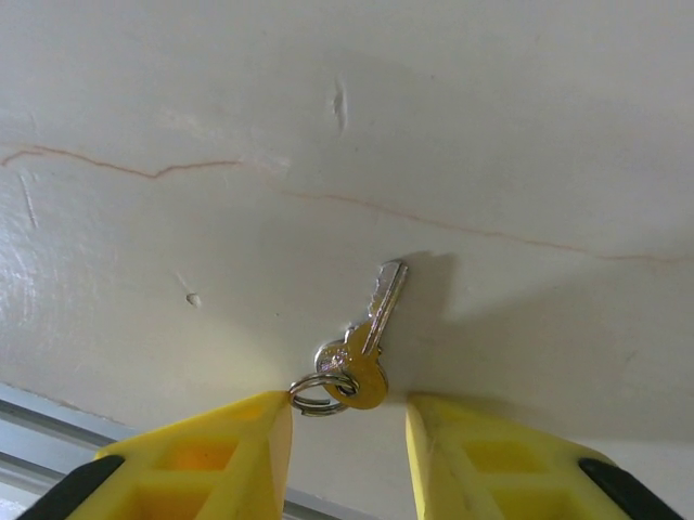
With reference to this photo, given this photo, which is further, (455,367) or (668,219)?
(455,367)

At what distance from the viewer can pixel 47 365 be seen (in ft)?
0.36

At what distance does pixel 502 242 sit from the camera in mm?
69

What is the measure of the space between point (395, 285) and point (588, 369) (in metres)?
0.04

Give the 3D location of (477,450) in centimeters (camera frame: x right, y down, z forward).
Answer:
(2.3, 3.2, 7.2)

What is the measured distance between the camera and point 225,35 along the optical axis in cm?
6.1

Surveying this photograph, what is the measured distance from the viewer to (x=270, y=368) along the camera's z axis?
3.70 inches

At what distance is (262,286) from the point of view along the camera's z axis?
0.08 metres

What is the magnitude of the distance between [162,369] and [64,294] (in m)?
0.03

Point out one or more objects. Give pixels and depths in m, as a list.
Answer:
- cracked cream table (488, 130): 0.061 m
- key (370, 346): 0.083 m

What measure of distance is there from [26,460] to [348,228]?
145 millimetres

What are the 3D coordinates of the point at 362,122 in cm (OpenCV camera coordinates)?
(0.3, -2.1, 6.4)

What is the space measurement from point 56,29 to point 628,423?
0.12 metres

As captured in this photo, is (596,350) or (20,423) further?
(20,423)

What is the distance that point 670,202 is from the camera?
0.06 metres

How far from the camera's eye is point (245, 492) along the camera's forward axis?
0.06m

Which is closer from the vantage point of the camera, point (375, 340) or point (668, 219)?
point (668, 219)

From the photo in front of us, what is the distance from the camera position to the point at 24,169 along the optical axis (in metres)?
0.08
